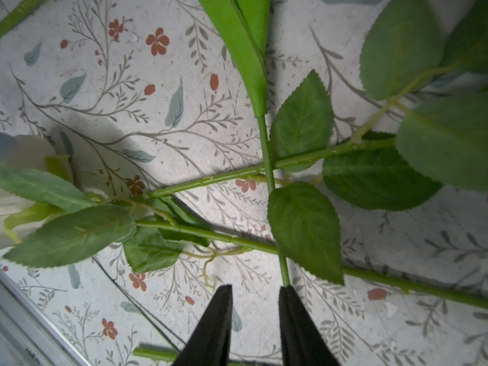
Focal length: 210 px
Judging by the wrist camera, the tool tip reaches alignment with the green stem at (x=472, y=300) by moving down.
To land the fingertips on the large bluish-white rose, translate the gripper 161 mm left, 43 mm up and 71 mm forward.
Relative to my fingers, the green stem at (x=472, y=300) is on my right.
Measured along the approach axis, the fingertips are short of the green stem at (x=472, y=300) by 8 mm.
